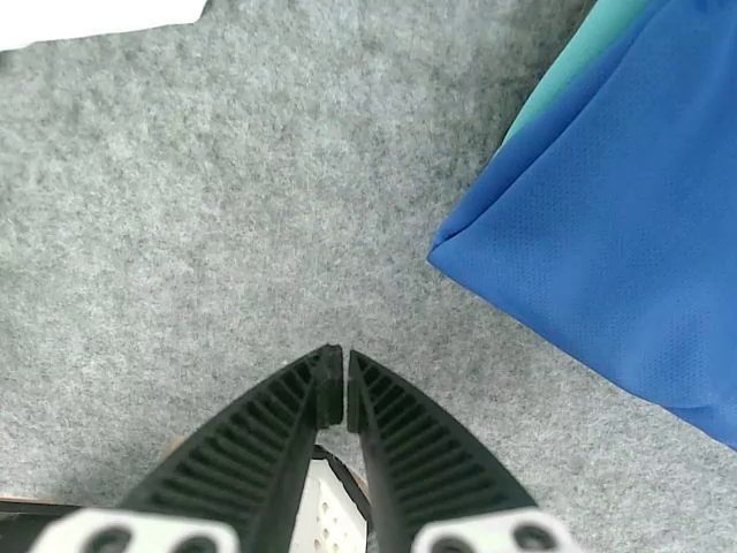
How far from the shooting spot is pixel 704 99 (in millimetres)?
138

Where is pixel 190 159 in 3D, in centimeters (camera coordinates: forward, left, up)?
(20.8, 7.5, 4.7)

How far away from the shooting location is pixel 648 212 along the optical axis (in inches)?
6.05

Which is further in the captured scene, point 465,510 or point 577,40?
point 577,40

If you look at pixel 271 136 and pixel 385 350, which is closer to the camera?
pixel 271 136

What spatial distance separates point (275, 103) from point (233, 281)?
0.256 feet

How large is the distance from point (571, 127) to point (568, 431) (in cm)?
16.6

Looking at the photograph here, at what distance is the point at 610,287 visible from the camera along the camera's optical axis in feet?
0.541

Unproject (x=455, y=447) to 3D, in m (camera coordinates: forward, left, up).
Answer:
(0.095, -0.014, -0.031)

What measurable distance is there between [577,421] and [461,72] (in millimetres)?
173

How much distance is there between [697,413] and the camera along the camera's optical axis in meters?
0.179

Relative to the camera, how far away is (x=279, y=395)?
11.3cm

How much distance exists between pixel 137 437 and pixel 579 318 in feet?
0.708

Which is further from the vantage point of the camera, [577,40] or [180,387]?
[180,387]

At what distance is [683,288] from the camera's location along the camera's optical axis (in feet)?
0.531

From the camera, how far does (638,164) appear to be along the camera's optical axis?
149 millimetres

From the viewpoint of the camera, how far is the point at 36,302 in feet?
0.760

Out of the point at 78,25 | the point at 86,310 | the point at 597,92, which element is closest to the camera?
the point at 597,92

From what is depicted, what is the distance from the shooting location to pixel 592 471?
0.879 ft

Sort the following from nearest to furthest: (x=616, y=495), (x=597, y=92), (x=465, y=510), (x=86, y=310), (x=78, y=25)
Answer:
(x=465, y=510)
(x=597, y=92)
(x=78, y=25)
(x=86, y=310)
(x=616, y=495)

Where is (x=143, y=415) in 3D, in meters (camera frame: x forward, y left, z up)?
(0.254, 0.115, -0.067)

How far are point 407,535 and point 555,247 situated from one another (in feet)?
0.366

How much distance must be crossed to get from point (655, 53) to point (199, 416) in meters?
0.235
